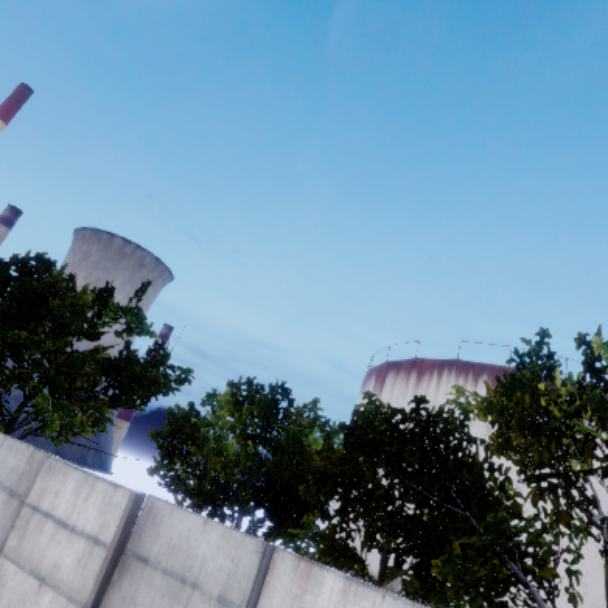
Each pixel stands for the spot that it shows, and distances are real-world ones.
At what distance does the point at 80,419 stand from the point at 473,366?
64458 mm

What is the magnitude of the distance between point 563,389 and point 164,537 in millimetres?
7641

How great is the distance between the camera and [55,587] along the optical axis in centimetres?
955

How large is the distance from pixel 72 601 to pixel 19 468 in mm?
3655

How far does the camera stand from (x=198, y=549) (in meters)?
8.72

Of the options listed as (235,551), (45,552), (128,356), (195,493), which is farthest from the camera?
(128,356)

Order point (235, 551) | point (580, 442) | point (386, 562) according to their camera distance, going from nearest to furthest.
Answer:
point (235, 551)
point (580, 442)
point (386, 562)

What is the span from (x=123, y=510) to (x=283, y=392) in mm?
8140

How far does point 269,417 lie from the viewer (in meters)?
16.4

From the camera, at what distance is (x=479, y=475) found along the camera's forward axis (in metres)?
10.2

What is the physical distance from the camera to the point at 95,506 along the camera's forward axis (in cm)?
989

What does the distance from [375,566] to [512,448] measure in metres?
66.8

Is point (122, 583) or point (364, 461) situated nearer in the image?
point (122, 583)

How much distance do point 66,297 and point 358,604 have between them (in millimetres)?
14995

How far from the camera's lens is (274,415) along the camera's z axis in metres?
16.6

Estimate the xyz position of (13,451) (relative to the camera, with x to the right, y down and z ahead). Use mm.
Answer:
(-6586, 3278, 12069)

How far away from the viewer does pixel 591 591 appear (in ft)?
193

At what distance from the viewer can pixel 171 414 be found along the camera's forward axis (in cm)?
1511

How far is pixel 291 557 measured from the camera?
7938 mm

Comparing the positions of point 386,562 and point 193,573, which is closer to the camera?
point 193,573

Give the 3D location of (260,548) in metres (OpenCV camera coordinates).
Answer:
(-0.65, 3.73, 8.24)

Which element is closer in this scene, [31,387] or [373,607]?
[373,607]

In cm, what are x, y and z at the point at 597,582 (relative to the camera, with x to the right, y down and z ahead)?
(3362, 3127, 5912)
